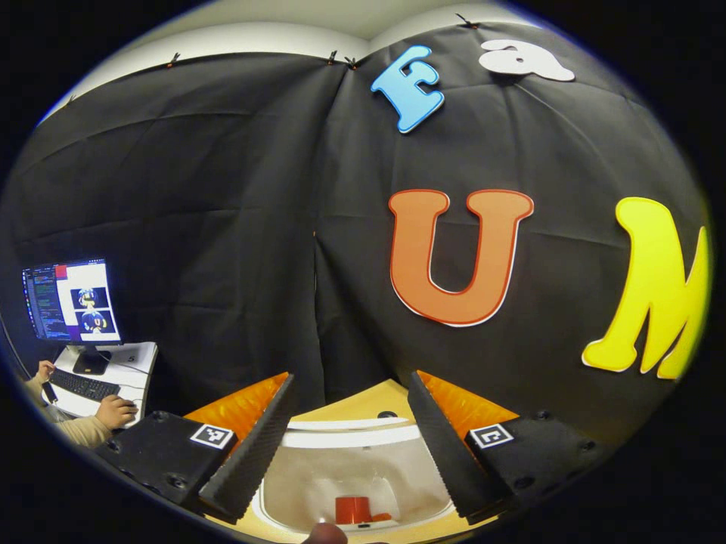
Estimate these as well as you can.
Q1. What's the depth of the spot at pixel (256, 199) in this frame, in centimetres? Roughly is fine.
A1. Maybe 62 cm.

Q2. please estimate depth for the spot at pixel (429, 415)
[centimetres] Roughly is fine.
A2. About 10 cm from the camera.

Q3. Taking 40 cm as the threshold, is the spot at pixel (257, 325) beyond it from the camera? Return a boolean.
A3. True

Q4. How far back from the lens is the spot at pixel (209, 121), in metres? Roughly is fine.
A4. The spot at pixel (209, 121) sits about 0.48 m away.

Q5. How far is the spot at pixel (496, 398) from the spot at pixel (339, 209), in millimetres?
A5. Roughly 647 mm in a straight line.

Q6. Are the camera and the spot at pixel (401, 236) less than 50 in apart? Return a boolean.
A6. True

